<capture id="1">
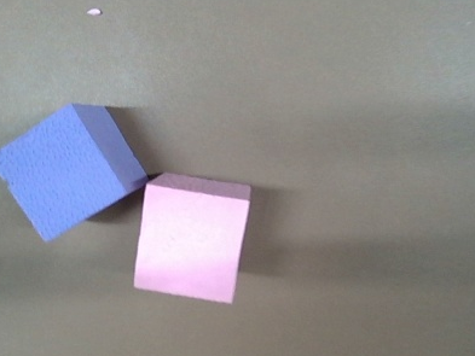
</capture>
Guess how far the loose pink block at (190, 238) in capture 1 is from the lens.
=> 0.269 m
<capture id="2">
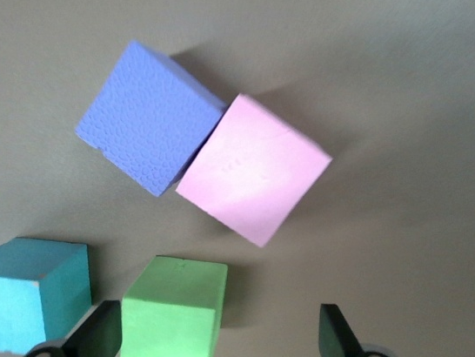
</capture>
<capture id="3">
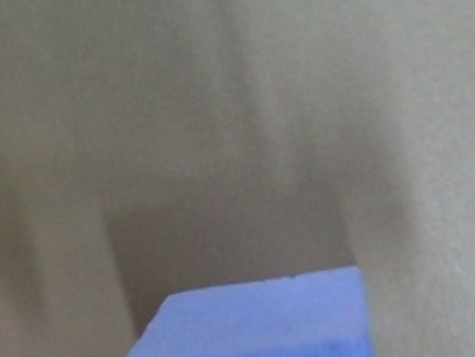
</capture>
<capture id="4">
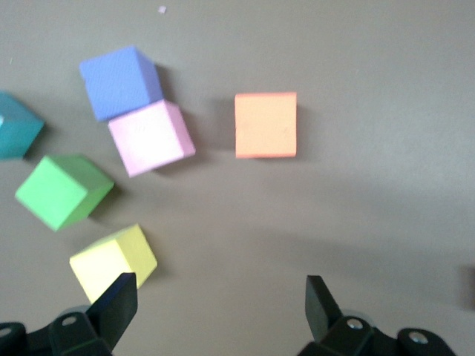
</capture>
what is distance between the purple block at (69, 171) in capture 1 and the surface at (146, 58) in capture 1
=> 0.095 m
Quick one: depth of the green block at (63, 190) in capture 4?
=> 0.308 m
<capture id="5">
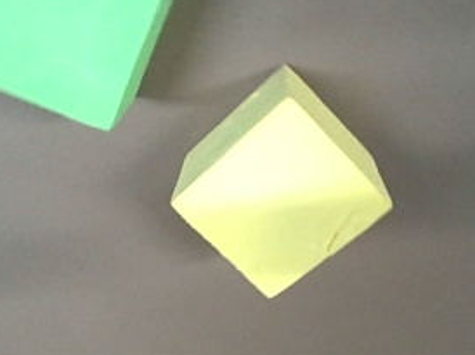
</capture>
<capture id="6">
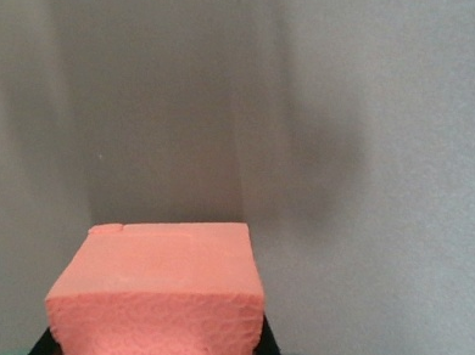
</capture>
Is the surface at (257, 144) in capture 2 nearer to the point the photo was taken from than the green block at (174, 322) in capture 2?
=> yes
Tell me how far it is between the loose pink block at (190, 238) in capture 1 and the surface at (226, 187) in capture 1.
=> 0.048 m
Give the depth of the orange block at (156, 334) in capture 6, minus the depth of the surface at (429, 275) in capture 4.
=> -0.236 m
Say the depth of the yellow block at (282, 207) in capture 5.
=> 0.260 m
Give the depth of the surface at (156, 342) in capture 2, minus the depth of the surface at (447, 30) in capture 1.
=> -0.088 m
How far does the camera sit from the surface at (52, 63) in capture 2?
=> 0.238 m
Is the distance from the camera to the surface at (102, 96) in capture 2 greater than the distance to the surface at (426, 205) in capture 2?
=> no
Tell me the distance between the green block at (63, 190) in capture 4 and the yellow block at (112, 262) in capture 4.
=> 0.095 m
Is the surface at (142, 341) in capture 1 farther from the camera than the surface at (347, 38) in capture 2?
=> yes
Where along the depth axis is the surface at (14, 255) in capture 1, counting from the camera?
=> 0.337 m
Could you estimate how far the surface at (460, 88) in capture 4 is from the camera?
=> 0.324 m
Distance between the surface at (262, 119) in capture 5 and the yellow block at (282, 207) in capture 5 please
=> 0.035 m
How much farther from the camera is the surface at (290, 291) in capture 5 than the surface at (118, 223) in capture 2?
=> 0.077 m
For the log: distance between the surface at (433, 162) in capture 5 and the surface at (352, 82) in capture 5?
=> 0.055 m
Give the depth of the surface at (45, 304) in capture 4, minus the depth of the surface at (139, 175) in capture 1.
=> 0.092 m
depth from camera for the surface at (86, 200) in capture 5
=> 0.323 m
